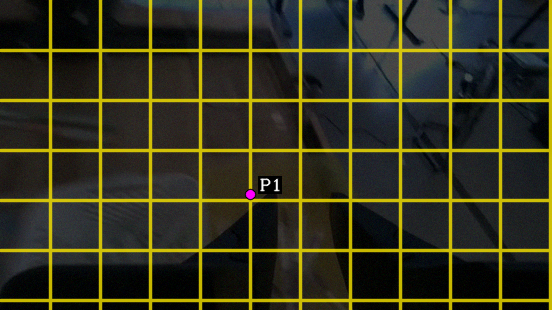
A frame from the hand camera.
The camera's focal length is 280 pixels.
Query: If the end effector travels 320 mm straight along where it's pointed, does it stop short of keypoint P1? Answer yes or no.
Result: no
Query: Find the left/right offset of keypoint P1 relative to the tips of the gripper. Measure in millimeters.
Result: Something like 54 mm left.
